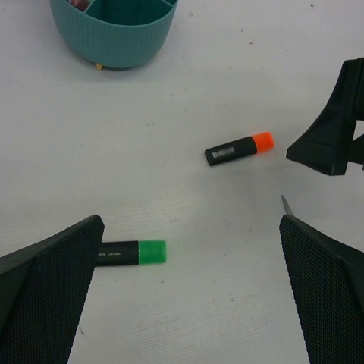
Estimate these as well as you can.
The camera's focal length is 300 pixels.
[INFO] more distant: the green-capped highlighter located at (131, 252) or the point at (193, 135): point at (193, 135)
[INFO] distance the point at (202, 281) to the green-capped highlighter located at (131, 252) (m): 0.095
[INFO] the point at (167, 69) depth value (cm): 43.1
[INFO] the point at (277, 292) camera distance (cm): 38.1
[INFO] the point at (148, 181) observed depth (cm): 37.8
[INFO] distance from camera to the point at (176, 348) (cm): 33.3
